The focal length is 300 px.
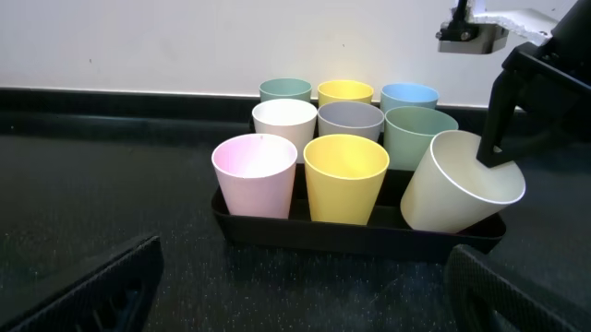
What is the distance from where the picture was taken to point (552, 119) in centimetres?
19.2

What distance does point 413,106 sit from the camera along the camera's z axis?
397mm

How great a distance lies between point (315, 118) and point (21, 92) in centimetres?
62.7

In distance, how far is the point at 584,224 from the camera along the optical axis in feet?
1.124

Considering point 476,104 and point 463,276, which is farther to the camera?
point 476,104

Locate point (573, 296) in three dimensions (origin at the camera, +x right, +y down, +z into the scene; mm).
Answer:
(255, 117, 268)

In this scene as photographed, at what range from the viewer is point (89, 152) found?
1.586ft

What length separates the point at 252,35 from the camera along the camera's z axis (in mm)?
524

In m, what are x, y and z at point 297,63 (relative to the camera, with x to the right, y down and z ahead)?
(0.014, -0.188, 0.541)

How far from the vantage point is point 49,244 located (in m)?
0.317

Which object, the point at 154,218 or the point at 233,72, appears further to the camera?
the point at 233,72

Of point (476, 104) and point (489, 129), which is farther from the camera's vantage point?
point (476, 104)

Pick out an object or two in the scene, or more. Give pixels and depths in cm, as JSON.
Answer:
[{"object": "cream-white cup", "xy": [457, 193], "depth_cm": 25.3}, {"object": "black tray", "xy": [360, 242], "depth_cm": 28.9}]

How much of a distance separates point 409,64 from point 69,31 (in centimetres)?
62.5

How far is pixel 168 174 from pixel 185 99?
200 millimetres

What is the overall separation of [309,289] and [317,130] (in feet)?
0.699

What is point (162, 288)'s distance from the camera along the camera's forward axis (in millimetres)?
273

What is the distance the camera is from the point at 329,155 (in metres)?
0.332
